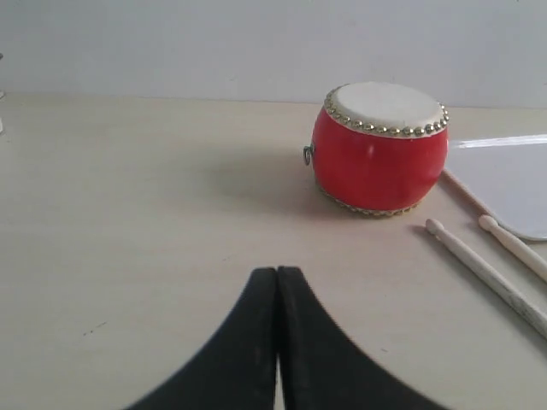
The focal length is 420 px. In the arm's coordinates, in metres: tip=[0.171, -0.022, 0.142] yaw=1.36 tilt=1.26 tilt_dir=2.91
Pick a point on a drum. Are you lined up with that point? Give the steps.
Drum: at (380, 148)
Going straight down, the gripper lands: below the image
Offset right in the image ≈ 0.105 m
Offset up in the image ≈ 0.249 m
Image right, in the arm's axes = (cos(yaw), sin(yaw)) = (cos(1.36), sin(1.36)) = (0.209, 0.978)
Image up, in the arm's axes = (-sin(yaw), cos(yaw)) = (-0.978, 0.209)
Move = offset right × image right + offset up × image up = 0.105 × (0.209, 0.978) + 0.249 × (-0.978, 0.209) = (-0.222, 0.155) m
New position = tip + move = (0.171, -0.022) + (-0.222, 0.155) = (-0.051, 0.133) m
Length of the move = √((-0.222)² + 0.155²) = 0.271 m
Lined up (within 0.02 m)? 0.271 ≥ 0.02, so no
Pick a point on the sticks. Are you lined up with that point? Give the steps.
Sticks: at (487, 273)
Going straight down, the gripper lands: below the image
Offset right in the image ≈ 0.201 m
Offset up in the image ≈ 0.171 m
Image right, in the arm's axes = (cos(yaw), sin(yaw)) = (cos(1.36), sin(1.36)) = (0.209, 0.978)
Image up, in the arm's axes = (-sin(yaw), cos(yaw)) = (-0.978, 0.209)
Move = offset right × image right + offset up × image up = 0.201 × (0.209, 0.978) + 0.171 × (-0.978, 0.209) = (-0.125, 0.232) m
New position = tip + move = (0.171, -0.022) + (-0.125, 0.232) = (0.046, 0.210) m
Length of the move = √((-0.125)² + 0.232²) = 0.264 m
Lined up (within 0.02 m)? 0.264 ≥ 0.02, so no
